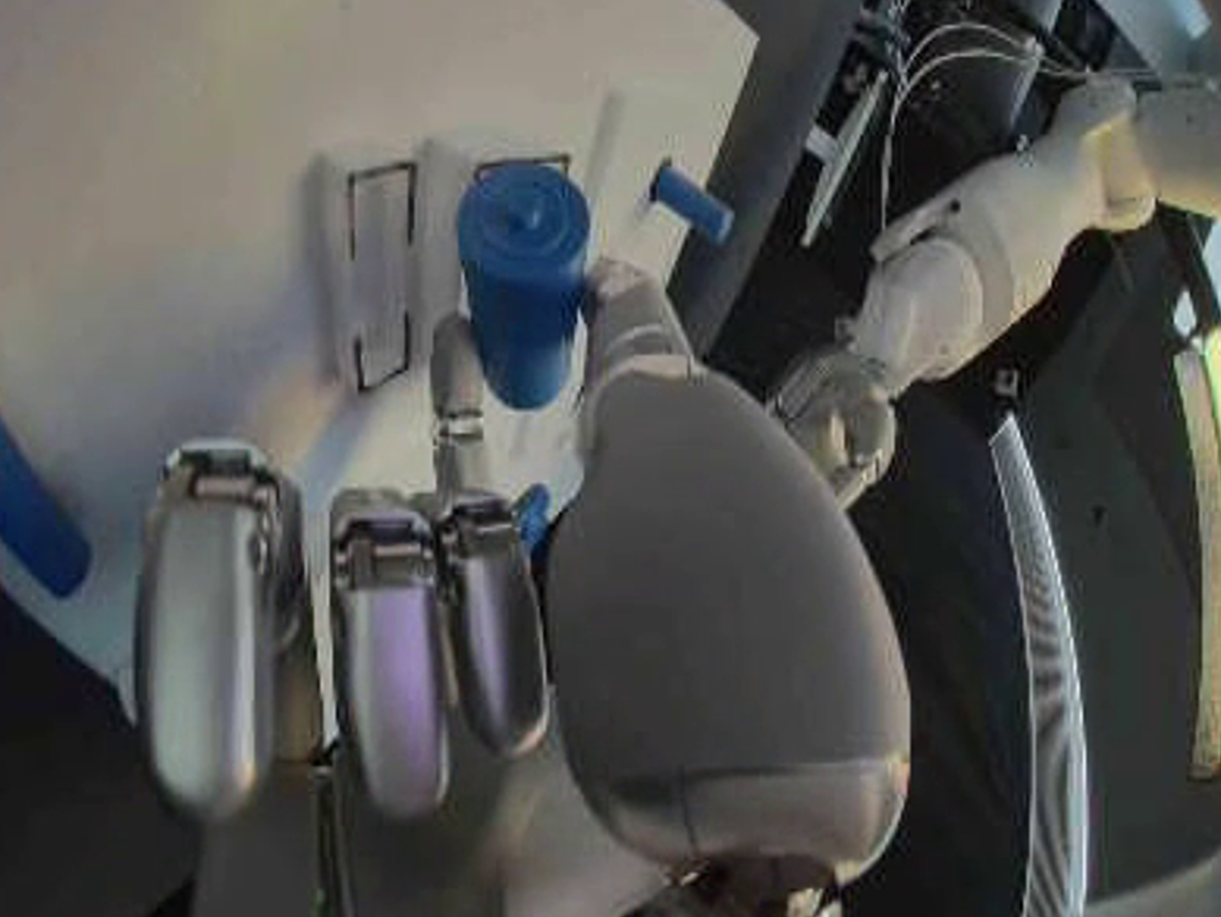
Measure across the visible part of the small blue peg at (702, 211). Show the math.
Real size ≈ 4.3 cm
Edges: (657, 177), (730, 232)
Apparent size = √((730 − 657)² + (232 − 177)²) = 91 px
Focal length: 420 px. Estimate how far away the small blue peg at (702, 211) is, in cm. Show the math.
Distance = focal length × real size / apparent size = 420 × 4.3 / 91 = 19.8 cm
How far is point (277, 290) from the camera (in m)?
0.087
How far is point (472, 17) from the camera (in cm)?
8.6
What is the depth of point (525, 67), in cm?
10.7
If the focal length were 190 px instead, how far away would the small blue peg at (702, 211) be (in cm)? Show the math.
Distance = focal length × real size / apparent size = 190 × 4.3 / 91 = 9.0 cm
